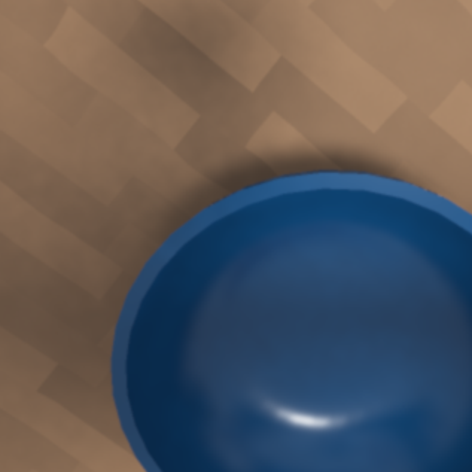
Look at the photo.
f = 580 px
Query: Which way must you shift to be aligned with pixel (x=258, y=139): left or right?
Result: Left
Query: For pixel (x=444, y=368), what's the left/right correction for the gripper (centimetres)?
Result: Right: 3.4 centimetres
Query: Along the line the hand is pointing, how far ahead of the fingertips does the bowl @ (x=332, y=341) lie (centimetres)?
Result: 4.4 centimetres
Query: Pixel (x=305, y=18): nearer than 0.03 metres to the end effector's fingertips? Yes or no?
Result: No
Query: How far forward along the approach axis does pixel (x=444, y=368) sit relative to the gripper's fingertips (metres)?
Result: 0.041 metres
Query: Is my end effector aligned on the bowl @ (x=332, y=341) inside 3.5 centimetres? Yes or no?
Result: Yes
